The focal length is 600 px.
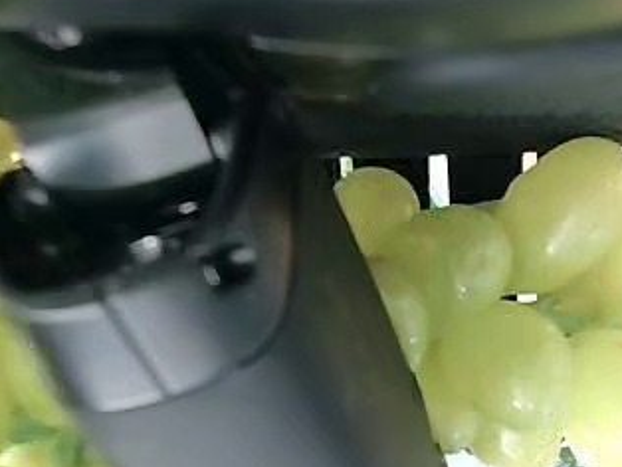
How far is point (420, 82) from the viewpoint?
0.062 metres

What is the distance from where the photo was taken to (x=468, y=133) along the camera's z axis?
3.08 inches

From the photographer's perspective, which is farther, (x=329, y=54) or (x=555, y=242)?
(x=555, y=242)

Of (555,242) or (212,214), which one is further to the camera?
(555,242)

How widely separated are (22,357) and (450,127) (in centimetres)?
6.4

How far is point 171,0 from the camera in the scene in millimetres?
54

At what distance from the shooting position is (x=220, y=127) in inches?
2.25

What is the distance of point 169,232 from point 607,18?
0.043m

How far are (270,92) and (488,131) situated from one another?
0.032 meters

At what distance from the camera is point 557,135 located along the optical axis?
0.087m

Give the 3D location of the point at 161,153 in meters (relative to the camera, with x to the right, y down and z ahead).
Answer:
(-0.013, -0.007, 0.057)

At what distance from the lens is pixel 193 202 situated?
5.7 centimetres

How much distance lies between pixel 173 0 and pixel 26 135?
0.018m

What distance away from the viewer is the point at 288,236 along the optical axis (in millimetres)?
58

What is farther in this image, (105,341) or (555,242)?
(555,242)

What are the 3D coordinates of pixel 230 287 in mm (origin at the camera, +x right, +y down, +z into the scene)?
(-7, 5, 54)

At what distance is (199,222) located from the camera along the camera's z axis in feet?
0.180

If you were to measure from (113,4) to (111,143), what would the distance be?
0.43 inches

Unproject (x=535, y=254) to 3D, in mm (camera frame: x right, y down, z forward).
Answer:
(36, 3, 93)

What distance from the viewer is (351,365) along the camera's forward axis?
6.4 centimetres
